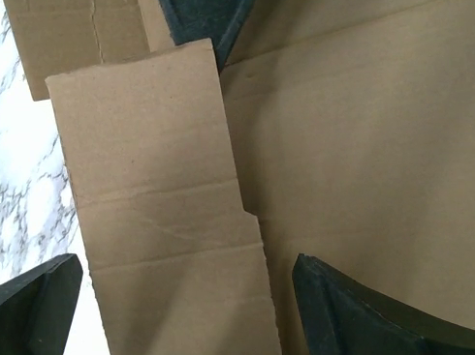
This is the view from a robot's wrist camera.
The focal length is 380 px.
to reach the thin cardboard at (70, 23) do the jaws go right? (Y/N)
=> N.
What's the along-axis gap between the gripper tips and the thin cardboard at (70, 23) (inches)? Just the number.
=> 3.4
